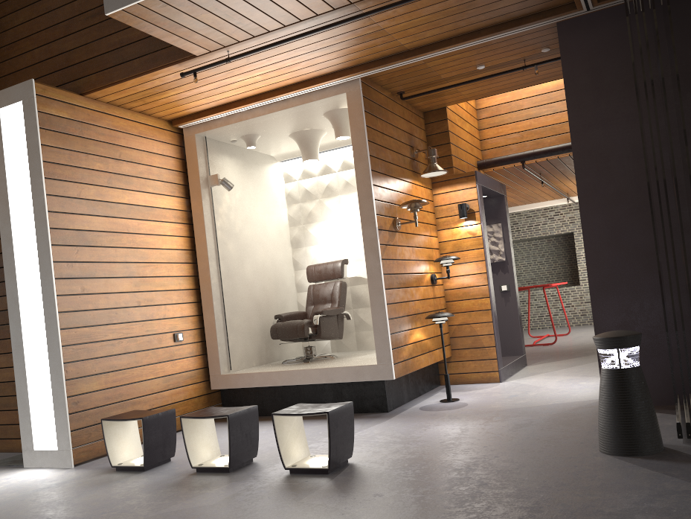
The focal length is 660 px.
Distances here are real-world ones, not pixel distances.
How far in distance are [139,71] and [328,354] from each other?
11.6ft

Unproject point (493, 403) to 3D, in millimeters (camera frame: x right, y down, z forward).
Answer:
(1327, 1288, 5868)

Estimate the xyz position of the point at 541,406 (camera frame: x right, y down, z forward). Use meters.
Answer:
(1.63, 1.23, 5.47)

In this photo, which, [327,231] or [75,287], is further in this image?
[327,231]

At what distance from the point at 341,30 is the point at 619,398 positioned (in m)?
3.22

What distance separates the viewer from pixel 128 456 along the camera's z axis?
494 centimetres

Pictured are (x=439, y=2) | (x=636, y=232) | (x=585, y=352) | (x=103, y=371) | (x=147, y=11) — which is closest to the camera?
(x=147, y=11)

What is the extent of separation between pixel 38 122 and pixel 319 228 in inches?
140

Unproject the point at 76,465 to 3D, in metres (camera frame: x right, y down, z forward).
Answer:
(-2.14, 1.64, 5.17)

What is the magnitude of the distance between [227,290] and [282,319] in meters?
0.74

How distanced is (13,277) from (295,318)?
300 cm

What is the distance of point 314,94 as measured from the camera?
614 centimetres

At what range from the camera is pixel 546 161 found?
8310mm

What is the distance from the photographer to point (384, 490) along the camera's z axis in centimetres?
354

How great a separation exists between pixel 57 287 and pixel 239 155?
2831mm

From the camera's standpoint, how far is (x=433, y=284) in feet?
23.1

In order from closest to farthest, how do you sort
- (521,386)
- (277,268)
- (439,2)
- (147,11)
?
(147,11)
(439,2)
(521,386)
(277,268)

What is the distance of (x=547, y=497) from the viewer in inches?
123

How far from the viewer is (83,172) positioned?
5.60 metres

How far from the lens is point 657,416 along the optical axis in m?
4.60

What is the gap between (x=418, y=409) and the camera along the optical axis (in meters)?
5.95

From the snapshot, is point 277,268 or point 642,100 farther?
point 277,268

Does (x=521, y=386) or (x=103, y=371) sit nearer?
(x=103, y=371)
